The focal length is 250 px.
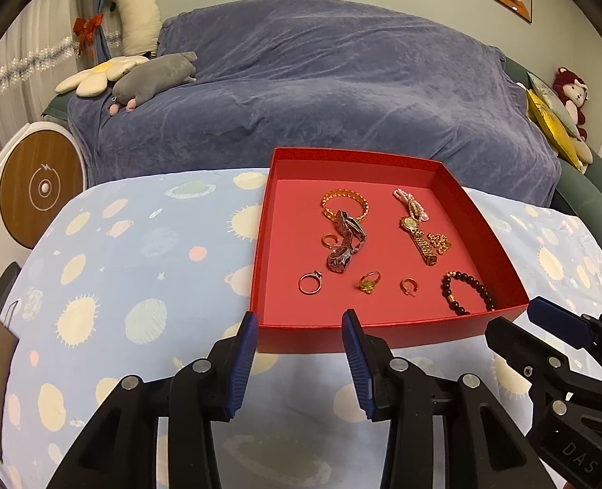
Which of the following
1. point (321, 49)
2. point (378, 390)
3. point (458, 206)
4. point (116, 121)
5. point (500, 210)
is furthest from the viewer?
point (321, 49)

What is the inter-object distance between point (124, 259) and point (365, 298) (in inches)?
10.26

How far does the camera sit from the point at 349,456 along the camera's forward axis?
0.396 feet

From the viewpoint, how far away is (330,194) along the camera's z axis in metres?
0.306

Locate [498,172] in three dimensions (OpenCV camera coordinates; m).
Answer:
(0.756, -0.290, 0.709)

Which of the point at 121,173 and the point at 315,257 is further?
the point at 121,173

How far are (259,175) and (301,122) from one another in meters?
0.462

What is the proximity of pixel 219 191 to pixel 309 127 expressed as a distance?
51.1 centimetres

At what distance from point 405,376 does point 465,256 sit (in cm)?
24.1

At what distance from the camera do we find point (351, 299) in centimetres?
21.1

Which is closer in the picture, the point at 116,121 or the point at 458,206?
the point at 458,206

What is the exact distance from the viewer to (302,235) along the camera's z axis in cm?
26.3

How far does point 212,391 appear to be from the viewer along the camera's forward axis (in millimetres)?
67

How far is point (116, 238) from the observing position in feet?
0.841

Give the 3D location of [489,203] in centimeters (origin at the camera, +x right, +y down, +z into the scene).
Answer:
(31.3, -7.3, 32.6)

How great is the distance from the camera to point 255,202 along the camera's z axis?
0.994 ft

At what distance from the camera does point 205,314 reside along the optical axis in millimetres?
196

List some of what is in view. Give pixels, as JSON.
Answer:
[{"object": "black bead bracelet", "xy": [467, 292]}]
